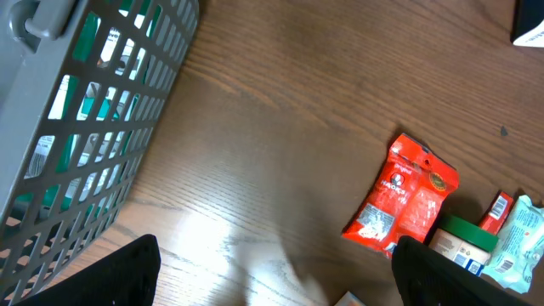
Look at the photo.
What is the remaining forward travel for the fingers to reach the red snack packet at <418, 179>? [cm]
24.9 centimeters or so.

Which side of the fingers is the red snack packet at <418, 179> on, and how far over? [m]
I'd say 0.196 meters right.

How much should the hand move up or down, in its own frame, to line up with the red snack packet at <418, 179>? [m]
You'd move 0.124 meters down.

